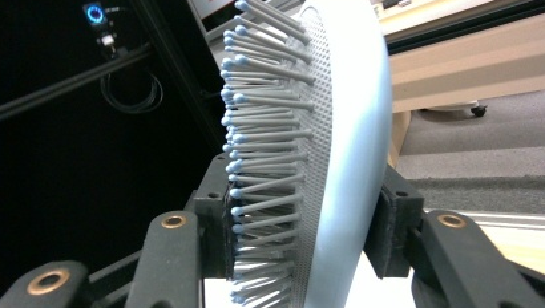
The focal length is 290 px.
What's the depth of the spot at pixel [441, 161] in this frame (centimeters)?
roughly 139.0 centimeters
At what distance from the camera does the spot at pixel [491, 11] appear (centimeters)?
roughly 72.4 centimeters
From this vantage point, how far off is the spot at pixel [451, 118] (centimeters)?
roughly 164.9 centimeters
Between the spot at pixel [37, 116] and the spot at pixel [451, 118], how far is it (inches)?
roughly 78.2 inches
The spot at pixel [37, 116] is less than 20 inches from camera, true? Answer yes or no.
no
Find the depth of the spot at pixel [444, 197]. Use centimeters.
roughly 120.5 centimeters
